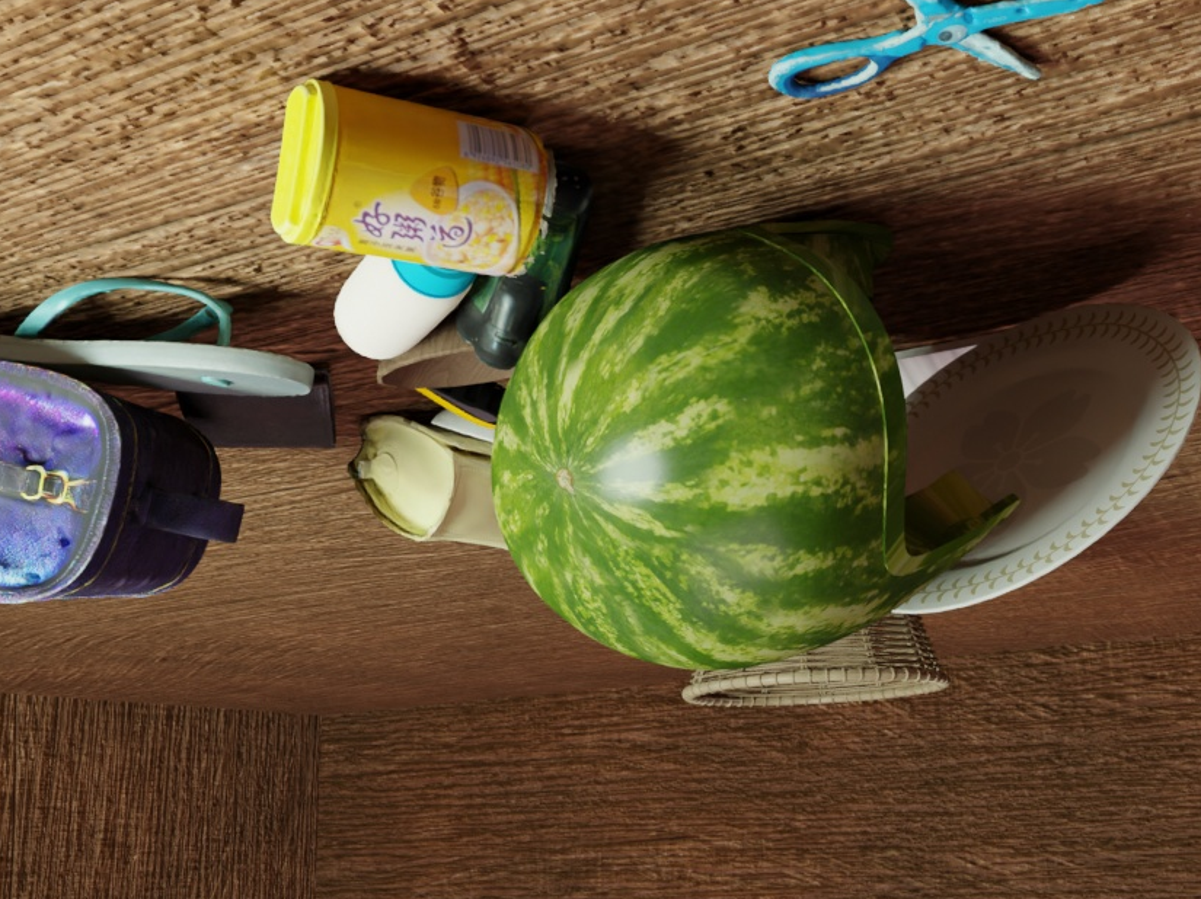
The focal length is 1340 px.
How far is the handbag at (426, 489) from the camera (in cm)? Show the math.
Edge pixels: (349, 466), (495, 512)
Actual size ≈ 11.4 cm
Apparent size = √((495 − 349)² + (512 − 466)²) = 153 px
Distance = focal length × actual size ÷ apparent size = 1340 × 11.4 ÷ 153 = 99.8 cm
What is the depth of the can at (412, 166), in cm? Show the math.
Edge pixels: (279, 155), (552, 200)
Actual size ≈ 11.6 cm
Apparent size = √((552 − 279)² + (200 − 155)²) = 277 px
Distance = focal length × actual size ÷ apparent size = 1340 × 11.6 ÷ 277 = 56.1 cm
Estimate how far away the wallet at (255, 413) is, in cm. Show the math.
Edge pixels: (183, 417), (332, 390)
Actual size ≈ 10.4 cm
Apparent size = √((332 − 183)² + (417 − 390)²) = 151 px
Distance = focal length × actual size ÷ apparent size = 1340 × 10.4 ÷ 151 = 92.3 cm
